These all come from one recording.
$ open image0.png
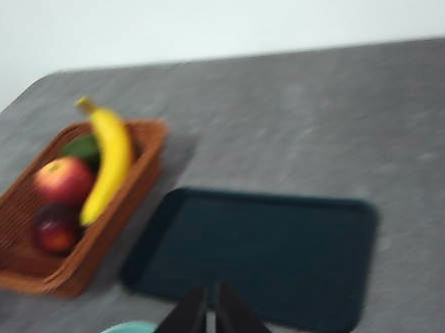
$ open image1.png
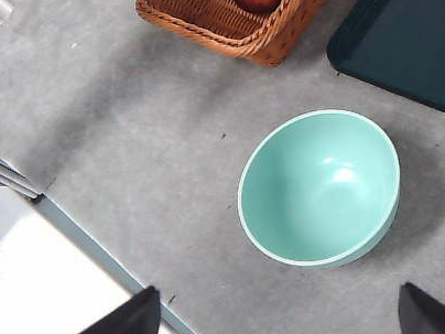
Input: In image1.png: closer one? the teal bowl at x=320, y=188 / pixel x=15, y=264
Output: the teal bowl at x=320, y=188
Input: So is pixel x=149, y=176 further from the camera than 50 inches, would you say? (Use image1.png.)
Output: no
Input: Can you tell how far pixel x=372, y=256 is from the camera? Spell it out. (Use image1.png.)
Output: fourteen inches
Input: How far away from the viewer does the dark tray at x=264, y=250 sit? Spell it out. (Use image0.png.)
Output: nineteen inches
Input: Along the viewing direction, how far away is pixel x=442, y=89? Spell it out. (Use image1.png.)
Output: fifteen inches
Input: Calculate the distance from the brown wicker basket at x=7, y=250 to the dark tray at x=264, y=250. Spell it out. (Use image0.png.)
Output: thirteen inches
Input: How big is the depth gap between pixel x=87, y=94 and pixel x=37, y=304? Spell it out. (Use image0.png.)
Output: fifteen inches
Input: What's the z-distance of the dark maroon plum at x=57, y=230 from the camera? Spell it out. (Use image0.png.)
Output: twenty-one inches
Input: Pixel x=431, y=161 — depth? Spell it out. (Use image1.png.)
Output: fourteen inches
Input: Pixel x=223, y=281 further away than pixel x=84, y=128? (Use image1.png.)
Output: no
